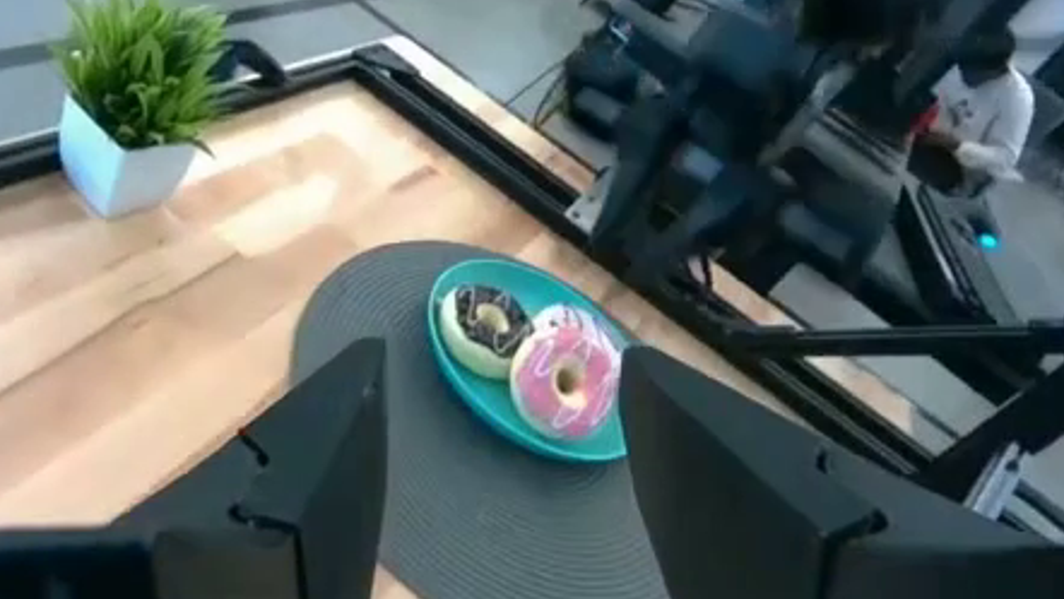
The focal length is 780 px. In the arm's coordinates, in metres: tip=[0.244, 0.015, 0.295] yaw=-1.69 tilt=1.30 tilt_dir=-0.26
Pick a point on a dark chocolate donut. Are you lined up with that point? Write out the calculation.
Dark chocolate donut: at (487, 321)
Spot straight below the gripper: below the picture
Gap right in the picture ≈ 0.148 m
Gap up in the picture ≈ 0.335 m
Picture right, in the arm's axes = (cos(yaw), sin(yaw)) = (cos(-1.69), sin(-1.69)) = (-0.119, -0.993)
Picture up, in the arm's axes = (-sin(yaw), cos(yaw)) = (0.993, -0.119)
Move = gap right × picture right + gap up × picture up = 0.148 × (-0.119, -0.993) + 0.335 × (0.993, -0.119) = (0.315, -0.187) m
Target = tip + move = (0.244, 0.015) + (0.315, -0.187) = (0.559, -0.172) m
Length of the move = √(0.315² + (-0.187)²) = 0.366 m
Lined up (within 0.02 m)? 0.366 ≥ 0.02, so no
